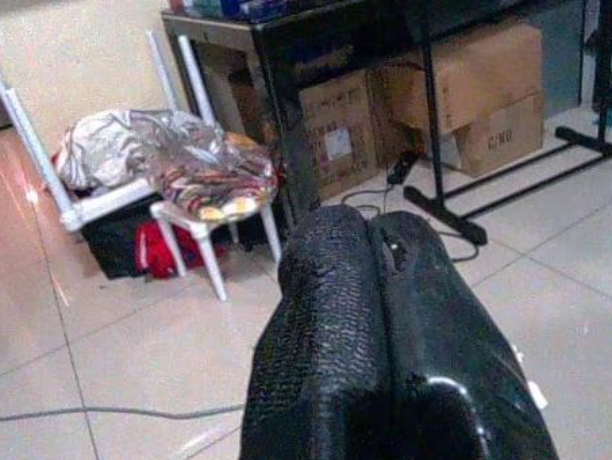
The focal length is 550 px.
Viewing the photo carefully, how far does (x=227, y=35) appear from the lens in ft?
4.304

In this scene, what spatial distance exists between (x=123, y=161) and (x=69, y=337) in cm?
49.0

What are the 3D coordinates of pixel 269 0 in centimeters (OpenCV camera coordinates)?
(-9.5, -61.1, 144.5)

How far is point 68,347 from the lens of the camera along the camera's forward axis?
4.786 feet

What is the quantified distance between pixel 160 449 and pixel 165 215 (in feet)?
1.892

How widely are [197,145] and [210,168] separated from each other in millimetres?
60

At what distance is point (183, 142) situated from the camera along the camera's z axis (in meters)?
1.280

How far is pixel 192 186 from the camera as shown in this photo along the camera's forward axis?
133.6 cm

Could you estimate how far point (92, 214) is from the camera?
1533mm

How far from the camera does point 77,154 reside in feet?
5.107

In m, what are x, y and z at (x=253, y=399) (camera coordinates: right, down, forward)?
(-0.006, 0.020, 0.067)

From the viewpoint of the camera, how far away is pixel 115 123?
1563 mm

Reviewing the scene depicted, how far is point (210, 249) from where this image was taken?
1.397m

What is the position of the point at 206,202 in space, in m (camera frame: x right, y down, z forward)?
(-0.238, -0.069, 1.348)

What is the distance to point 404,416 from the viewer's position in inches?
2.47

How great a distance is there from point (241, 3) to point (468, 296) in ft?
5.159
